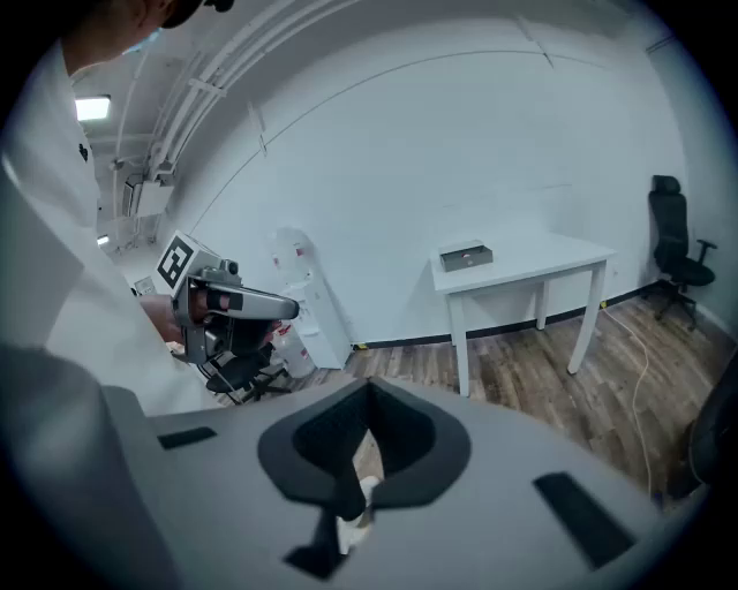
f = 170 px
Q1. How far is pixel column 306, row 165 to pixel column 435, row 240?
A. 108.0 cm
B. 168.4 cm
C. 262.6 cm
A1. A.

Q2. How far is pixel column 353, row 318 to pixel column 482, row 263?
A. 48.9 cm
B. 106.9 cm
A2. B.

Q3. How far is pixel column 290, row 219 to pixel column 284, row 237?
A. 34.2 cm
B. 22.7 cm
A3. B.

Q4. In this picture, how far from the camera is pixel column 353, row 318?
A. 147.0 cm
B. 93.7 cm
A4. A.

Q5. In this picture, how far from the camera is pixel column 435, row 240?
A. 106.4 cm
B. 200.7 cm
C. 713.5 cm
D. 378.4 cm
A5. A.

